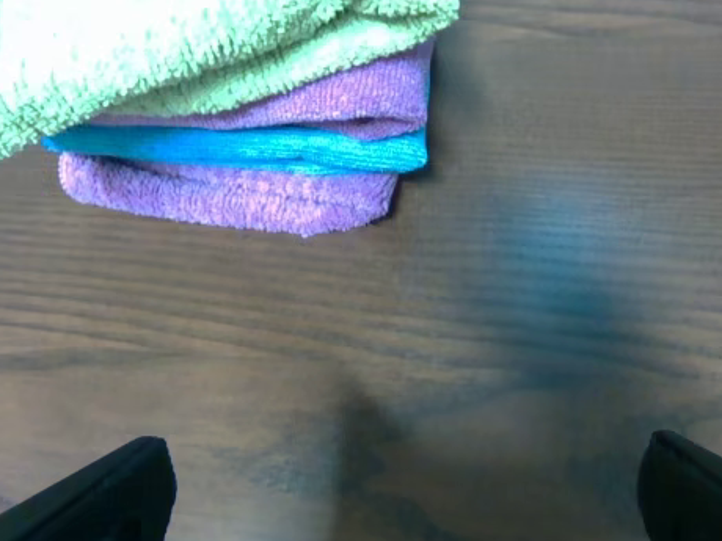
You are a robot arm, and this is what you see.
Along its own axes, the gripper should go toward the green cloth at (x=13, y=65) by 0.10 m to the left and 0.06 m up.
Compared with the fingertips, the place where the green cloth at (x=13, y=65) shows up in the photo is higher.
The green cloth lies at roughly 0.14 m from the camera.
